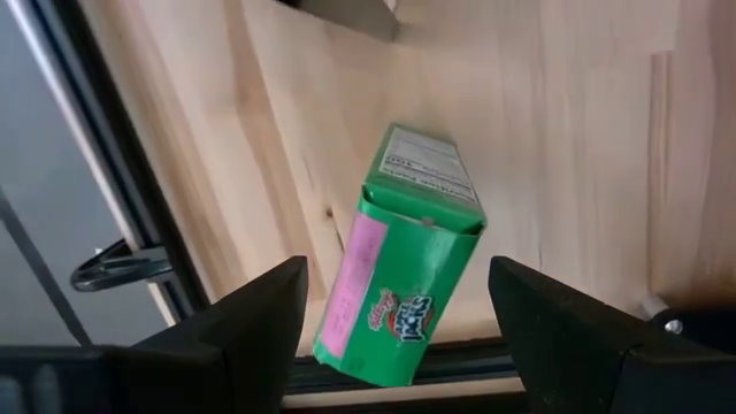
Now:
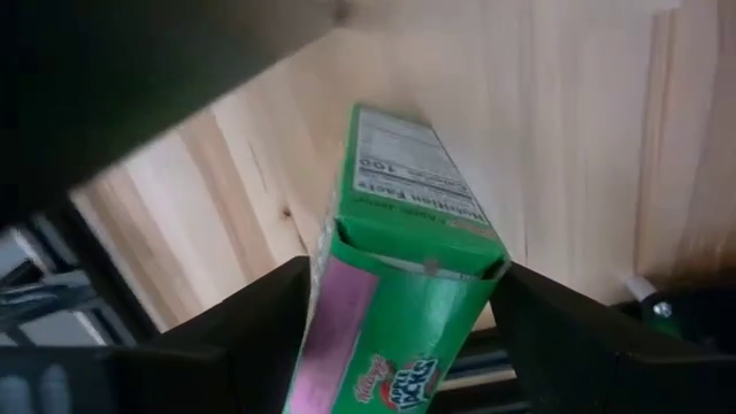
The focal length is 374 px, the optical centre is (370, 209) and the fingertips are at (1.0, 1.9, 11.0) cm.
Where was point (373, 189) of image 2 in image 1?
[392, 172]
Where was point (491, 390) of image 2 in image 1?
[499, 398]
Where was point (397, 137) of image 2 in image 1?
[421, 148]
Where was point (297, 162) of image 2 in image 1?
[340, 170]
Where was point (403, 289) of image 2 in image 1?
[406, 235]
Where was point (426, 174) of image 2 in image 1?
[437, 170]
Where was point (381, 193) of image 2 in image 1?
[398, 176]
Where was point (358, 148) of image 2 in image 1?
[387, 149]
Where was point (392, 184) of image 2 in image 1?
[408, 172]
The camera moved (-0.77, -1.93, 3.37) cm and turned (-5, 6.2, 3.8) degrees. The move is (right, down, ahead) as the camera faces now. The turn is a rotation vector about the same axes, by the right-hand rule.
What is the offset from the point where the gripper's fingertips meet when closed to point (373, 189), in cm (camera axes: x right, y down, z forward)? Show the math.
Same point in image 1: (392, 172)
Lens distortion: small
Corrected for the turn = (392, 172) rotated by (5, -6.2, -3.8) degrees = (348, 139)
Disparity in y = 139 - 189 = -50 px
Pixels from centre = 139 - 209 = -70 px
Depth = (focal length · move down - pixels from centre · move ahead) / disparity = (374 · (-1.93) - (-70) · 3.37) / (-50) = (-721.82 - (-235.9)) / (-50) = -485.92 / (-50) = 9.7 cm
Right of the camera = (x - centre x) · depth / focal length = (373 - 370) · 9.7 / 374 = 0.1 cm
Down from the camera = (y - centre y) · depth / focal length = (189 - 209) · 9.7 / 374 = -0.5 cm
Offset = (right, down, depth) - fingertips = (0.1, -0.5, 9.7) - (1.0, 1.9, 11.0) = (-0.9, -2.4, -1.3) cm
Between the fingers? no
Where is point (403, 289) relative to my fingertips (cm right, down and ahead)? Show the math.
Same point in image 1: (406, 235)
Lens distortion: small
Corrected for the turn = (406, 235) rotated by (5, -6.2, -3.8) degrees = (366, 201)
Disparity in y = 201 - 289 = -88 px
Pixels from centre = 201 - 209 = -8 px
Depth = (focal length · move down - pixels from centre · move ahead) / disparity = (374 · (-1.93) - (-8) · 3.37) / (-88) = (-721.82 - (-26.96)) / (-88) = -694.86 / (-88) = 7.9 cm
Right of the camera = (x - centre x) · depth / focal length = (403 - 370) · 7.9 / 374 = 0.7 cm
Down from the camera = (y - centre y) · depth / focal length = (289 - 209) · 7.9 / 374 = 1.7 cm
Offset = (right, down, depth) - fingertips = (0.7, 1.7, 7.9) - (1.0, 1.9, 11.0) = (-0.3, -0.2, -3.1) cm
Between the fingers? maybe
